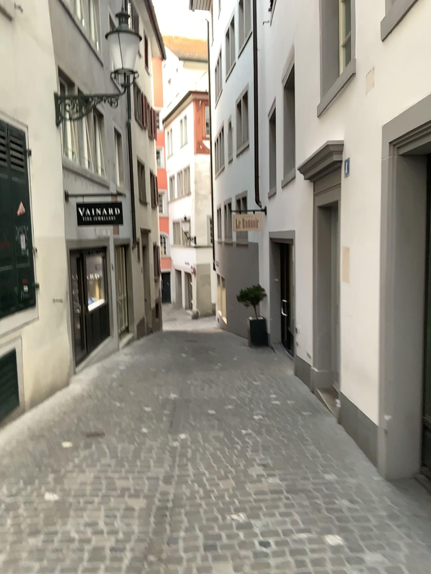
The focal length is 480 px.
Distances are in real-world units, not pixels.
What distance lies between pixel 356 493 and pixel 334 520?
407 mm

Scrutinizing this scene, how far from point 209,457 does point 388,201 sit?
2.45 metres

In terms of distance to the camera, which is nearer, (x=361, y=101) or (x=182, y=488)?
(x=182, y=488)

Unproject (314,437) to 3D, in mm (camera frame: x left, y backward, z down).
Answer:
(-889, -4363, 1382)

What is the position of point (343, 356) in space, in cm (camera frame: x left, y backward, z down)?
(-121, -458, 68)

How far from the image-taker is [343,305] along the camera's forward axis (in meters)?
4.56

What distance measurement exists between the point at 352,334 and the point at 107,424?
2601mm

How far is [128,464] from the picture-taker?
3.85 meters

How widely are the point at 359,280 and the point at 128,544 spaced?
2657mm

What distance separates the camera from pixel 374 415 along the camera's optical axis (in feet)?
11.8

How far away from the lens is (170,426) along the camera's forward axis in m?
4.86

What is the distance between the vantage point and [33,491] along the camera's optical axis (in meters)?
3.35

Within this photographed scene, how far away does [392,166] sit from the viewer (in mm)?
3158

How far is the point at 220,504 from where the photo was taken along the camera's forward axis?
10.2ft

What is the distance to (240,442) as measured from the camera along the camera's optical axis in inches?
171

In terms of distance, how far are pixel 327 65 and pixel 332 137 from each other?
0.74 m

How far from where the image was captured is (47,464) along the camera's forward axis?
384 centimetres

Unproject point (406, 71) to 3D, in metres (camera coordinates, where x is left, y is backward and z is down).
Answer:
(-1.12, -2.84, -1.27)

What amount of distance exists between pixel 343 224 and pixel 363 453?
201cm
